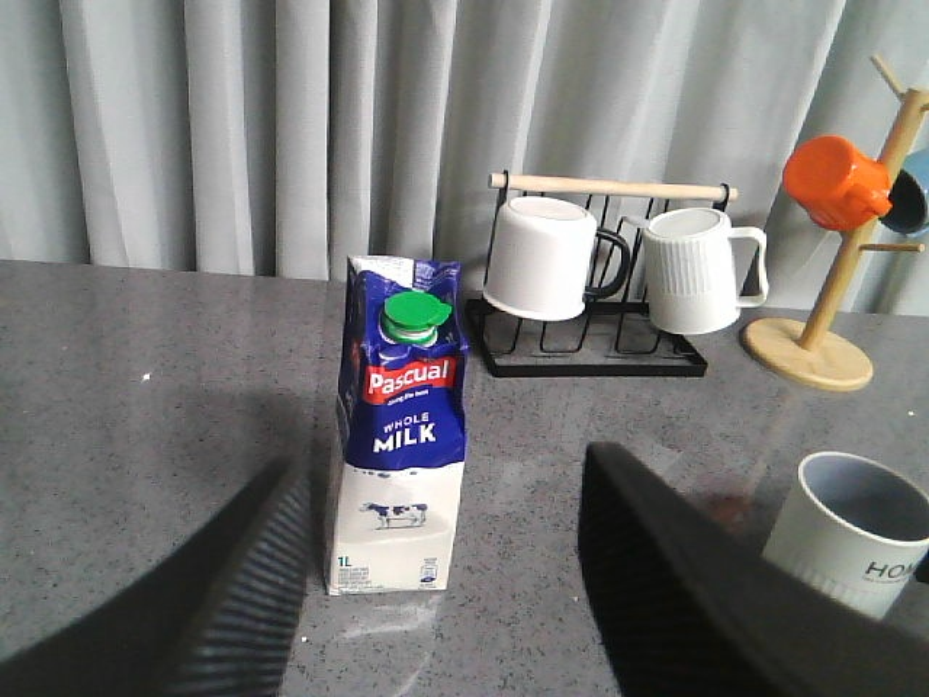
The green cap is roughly thirty millimetres across.
